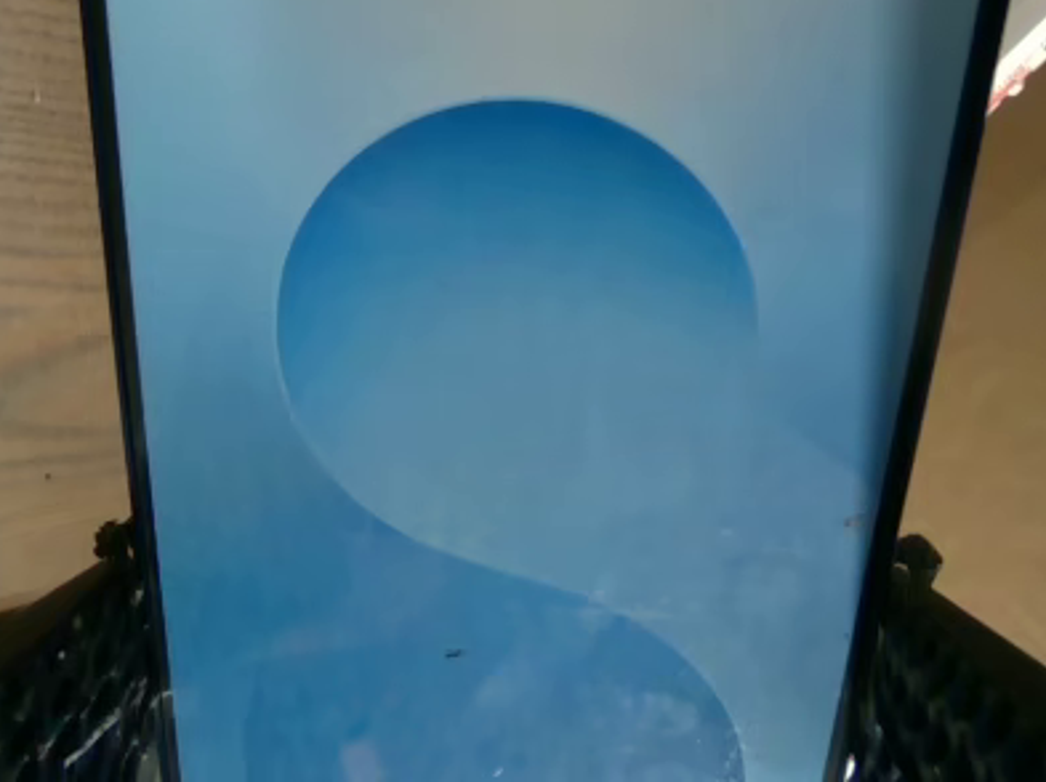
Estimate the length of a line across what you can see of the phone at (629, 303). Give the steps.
Actual size ≈ 7.4 cm
Endpoints: (115, 303), (943, 303)
Size in pixels = 943 - 115 = 828 px
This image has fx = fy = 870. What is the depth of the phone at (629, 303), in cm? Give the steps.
Distance = focal length · actual size / size in pixels = 870 · 7.4 / 828 = 7.8 cm
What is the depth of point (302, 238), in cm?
7.5
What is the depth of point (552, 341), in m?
0.078
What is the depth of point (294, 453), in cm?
8.2
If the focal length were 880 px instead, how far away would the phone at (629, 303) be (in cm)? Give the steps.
Distance = focal length · actual size / size in pixels = 880 · 7.4 / 828 = 7.9 cm
